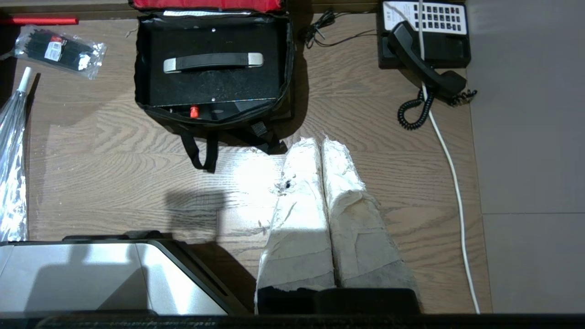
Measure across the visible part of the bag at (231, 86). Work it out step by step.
Real size ≈ 30.7 cm
Edges: (135, 86), (291, 86)
Size in the image = 291 - 135 = 156 px
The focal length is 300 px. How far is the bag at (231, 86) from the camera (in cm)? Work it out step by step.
Depth = focal length * real size / size in the image = 300 * 30.7 / 156 = 59.0 cm
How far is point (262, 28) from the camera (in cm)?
60.2
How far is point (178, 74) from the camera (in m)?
0.587
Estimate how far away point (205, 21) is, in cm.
59.8
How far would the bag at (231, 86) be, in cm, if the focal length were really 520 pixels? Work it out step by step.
Depth = focal length * real size / size in the image = 520 * 30.7 / 156 = 102.3 cm
